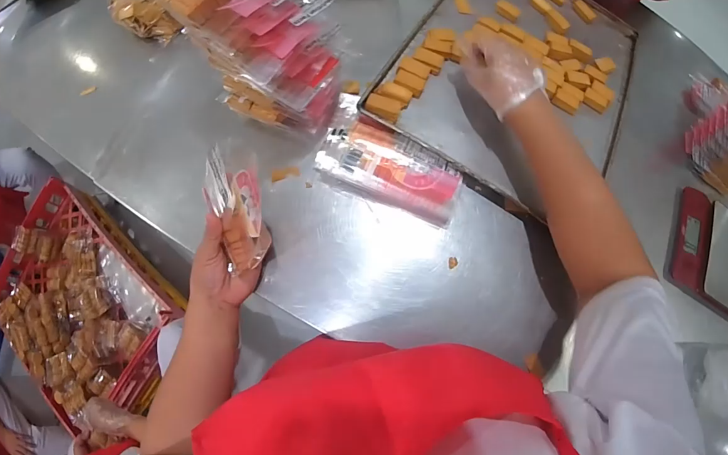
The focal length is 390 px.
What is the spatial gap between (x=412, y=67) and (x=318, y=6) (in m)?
0.18

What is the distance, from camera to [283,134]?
18.48 inches

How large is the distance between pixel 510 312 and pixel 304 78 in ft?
1.11

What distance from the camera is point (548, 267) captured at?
41.9cm

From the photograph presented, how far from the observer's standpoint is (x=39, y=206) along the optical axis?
1010mm

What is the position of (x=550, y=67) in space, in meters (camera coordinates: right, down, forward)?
(0.262, -0.226, 0.463)

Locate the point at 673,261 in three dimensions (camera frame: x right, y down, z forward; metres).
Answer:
(0.428, 0.044, 0.402)

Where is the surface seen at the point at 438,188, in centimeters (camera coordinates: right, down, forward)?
(8.2, -4.3, 41.7)

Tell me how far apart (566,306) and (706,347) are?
26.2 centimetres

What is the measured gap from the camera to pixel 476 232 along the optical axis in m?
0.43

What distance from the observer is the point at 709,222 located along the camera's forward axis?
1.266 feet

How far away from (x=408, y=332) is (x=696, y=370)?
1.449ft

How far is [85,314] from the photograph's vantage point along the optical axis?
94.4cm

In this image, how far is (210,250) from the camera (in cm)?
36.6

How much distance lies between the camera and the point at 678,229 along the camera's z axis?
1.354ft

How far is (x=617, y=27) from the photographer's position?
500 millimetres
